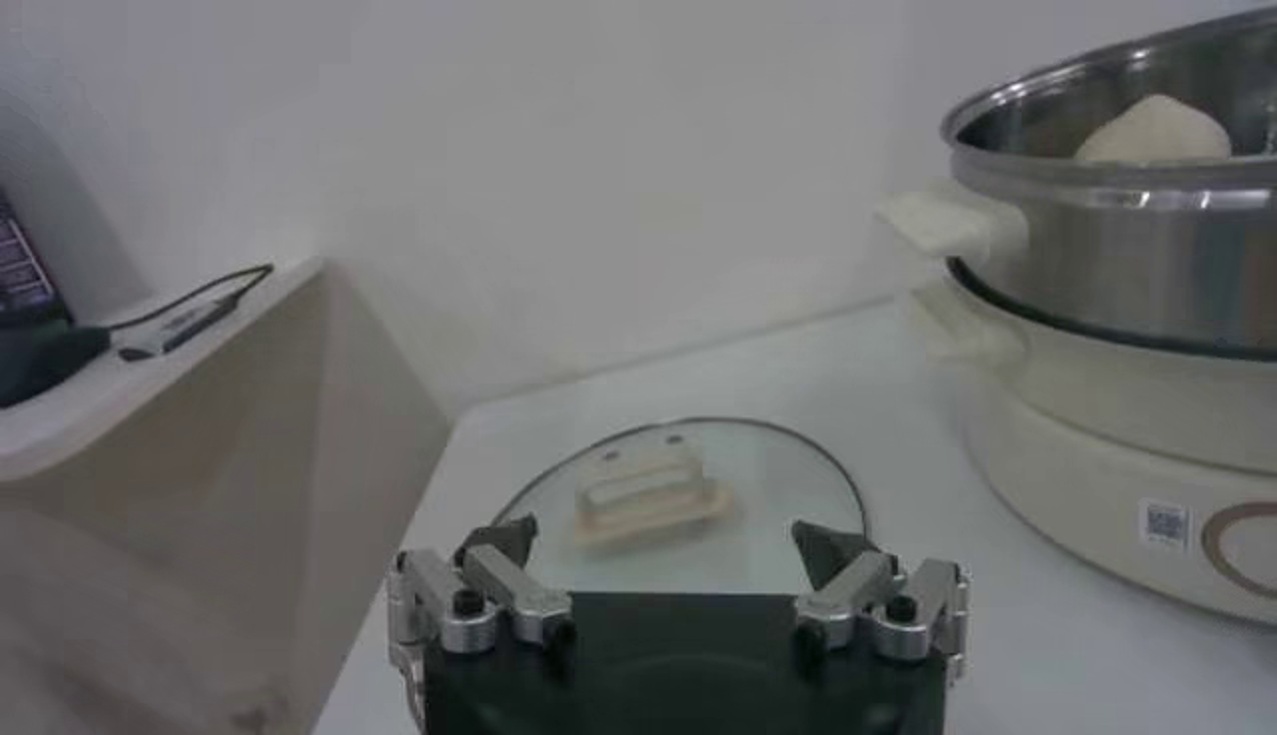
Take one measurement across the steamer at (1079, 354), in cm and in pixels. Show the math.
True span ≈ 29.6 cm
Edges: (1079, 56), (1079, 556)
Span in pixels = 556 − 56 = 500 px
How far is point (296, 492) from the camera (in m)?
0.80
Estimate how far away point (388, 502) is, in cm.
80.1
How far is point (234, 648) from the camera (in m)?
0.93
